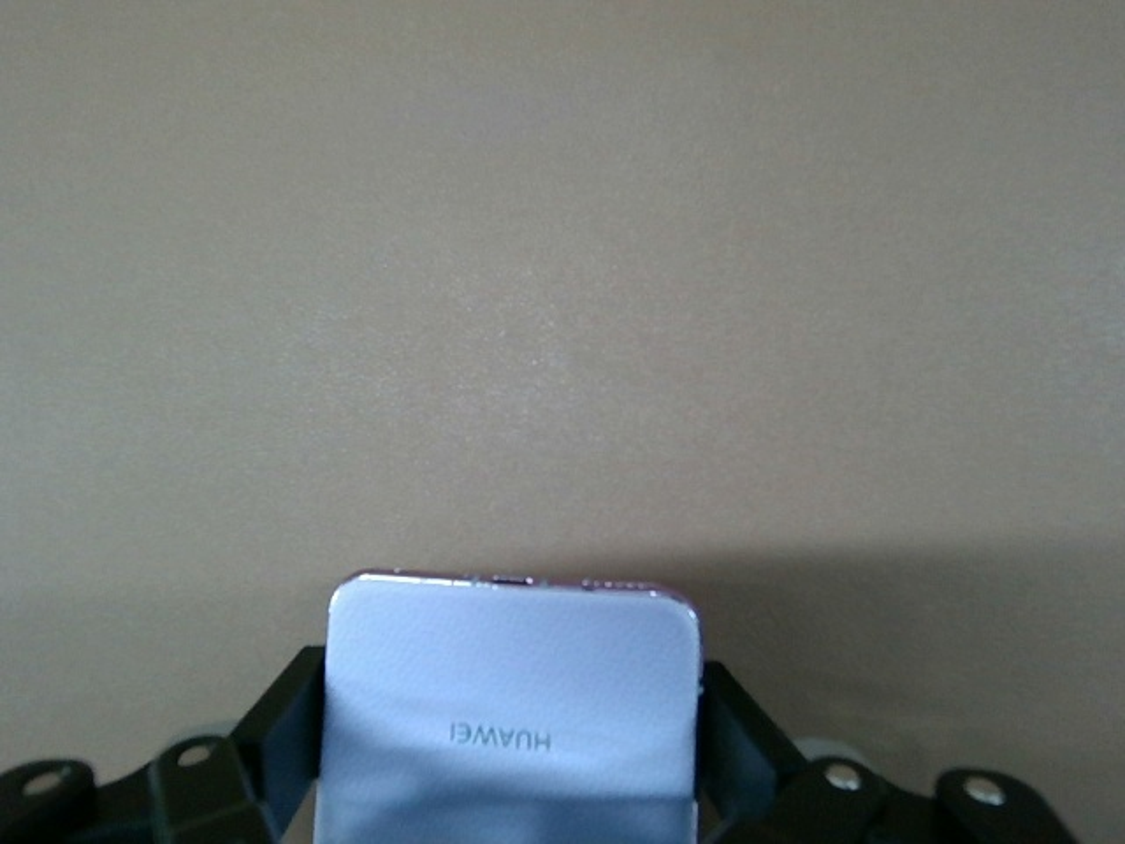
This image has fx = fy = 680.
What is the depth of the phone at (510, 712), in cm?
12.6
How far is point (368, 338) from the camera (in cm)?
15.9
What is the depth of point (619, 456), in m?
0.150
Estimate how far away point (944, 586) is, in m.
0.140
